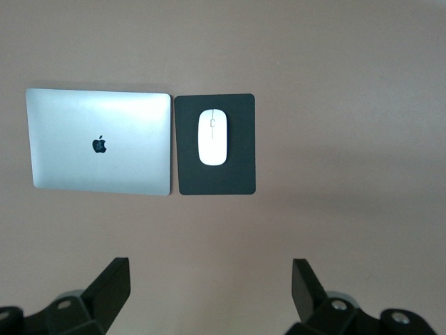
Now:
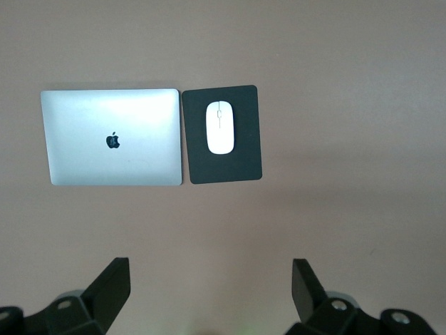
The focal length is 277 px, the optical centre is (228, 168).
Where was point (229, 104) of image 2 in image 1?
[223, 113]
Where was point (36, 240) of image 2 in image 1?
[16, 243]
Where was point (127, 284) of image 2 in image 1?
on the gripper
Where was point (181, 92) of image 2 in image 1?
[173, 97]
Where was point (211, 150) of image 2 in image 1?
[202, 161]
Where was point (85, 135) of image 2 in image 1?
[71, 138]
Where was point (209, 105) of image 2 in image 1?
[202, 113]
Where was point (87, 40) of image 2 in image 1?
[76, 38]
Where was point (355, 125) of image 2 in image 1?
[358, 141]
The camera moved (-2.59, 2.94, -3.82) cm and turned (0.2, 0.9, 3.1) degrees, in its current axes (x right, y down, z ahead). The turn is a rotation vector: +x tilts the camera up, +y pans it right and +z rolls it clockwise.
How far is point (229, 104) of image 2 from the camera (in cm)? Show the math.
Same point in image 1: (223, 113)
Lens distortion: small
Corrected for the turn = (223, 113) rotated by (-0.2, -0.9, -3.1) degrees = (216, 114)
Disparity in x = 216 - 229 = -13 px
Pixels from centre = 216 - 228 = -12 px
Depth = (focal length * move right - pixels from centre * move ahead) / disparity = (277 * (-2.59) - (-12) * (-3.82)) / (-13) = (-717.43 - 45.84) / (-13) = -763.27 / (-13) = 58.7 cm
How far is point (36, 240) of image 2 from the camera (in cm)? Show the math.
Same point in image 1: (16, 243)
Lens distortion: small
Corrected for the turn = (16, 243) rotated by (-0.2, -0.9, -3.1) degrees = (13, 257)
Disparity in x = 13 - 36 = -23 px
Pixels from centre = 13 - 228 = -215 px
Depth = (focal length * move right - pixels from centre * move ahead) / disparity = (277 * (-2.59) - (-215) * (-3.82)) / (-23) = (-717.43 - 821.3) / (-23) = -1538.73 / (-23) = 66.9 cm
